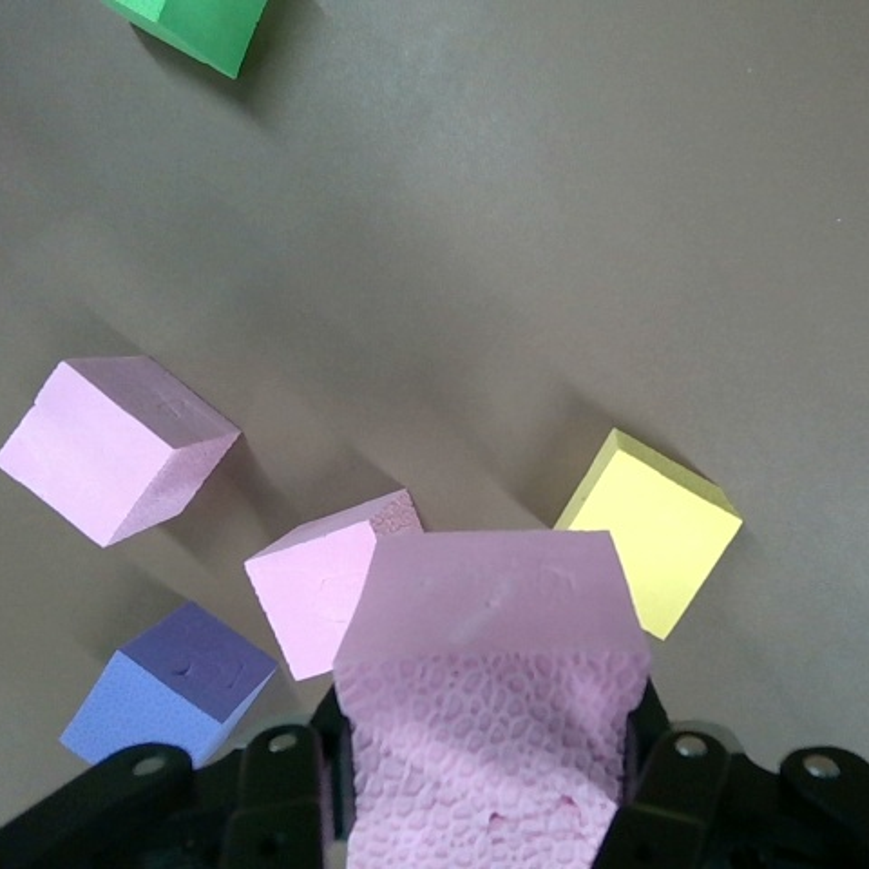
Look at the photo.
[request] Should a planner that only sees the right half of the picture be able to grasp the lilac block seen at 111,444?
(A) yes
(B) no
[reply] B
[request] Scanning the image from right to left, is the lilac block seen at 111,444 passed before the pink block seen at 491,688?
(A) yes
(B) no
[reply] B
